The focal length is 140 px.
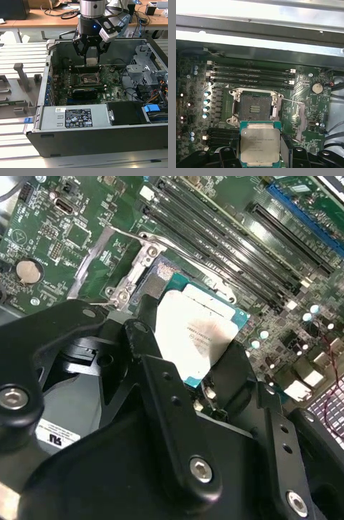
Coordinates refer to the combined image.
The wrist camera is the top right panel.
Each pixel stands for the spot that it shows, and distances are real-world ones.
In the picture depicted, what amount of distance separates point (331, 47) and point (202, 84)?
21.8 cm

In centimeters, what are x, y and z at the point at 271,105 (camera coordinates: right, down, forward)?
(2.2, 4.2, 26.5)

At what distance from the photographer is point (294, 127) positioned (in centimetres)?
27.3

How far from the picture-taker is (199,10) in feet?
0.879

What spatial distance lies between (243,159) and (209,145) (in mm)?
133

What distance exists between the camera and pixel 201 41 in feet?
0.352

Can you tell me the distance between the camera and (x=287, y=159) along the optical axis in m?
0.117

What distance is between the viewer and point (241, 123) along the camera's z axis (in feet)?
0.491

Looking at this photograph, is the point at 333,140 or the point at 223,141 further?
the point at 333,140

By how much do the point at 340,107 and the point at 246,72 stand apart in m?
0.207

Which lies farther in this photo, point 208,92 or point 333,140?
point 333,140

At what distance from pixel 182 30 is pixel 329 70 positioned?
236 millimetres

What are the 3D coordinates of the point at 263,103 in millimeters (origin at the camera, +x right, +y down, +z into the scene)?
(7, 37, 263)

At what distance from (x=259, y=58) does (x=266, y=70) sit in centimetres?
2.8

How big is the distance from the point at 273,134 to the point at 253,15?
0.233 m

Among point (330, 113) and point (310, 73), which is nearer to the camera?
point (310, 73)

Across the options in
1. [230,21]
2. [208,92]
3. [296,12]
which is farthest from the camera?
[296,12]

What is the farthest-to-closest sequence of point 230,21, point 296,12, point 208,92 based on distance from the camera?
point 296,12 > point 208,92 > point 230,21

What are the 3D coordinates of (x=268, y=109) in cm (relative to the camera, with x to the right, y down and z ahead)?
(1.5, 4.8, 26.4)

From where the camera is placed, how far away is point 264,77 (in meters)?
0.262

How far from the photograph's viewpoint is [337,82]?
0.291m

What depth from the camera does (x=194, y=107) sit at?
0.838 feet

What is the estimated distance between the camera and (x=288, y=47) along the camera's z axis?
114 mm
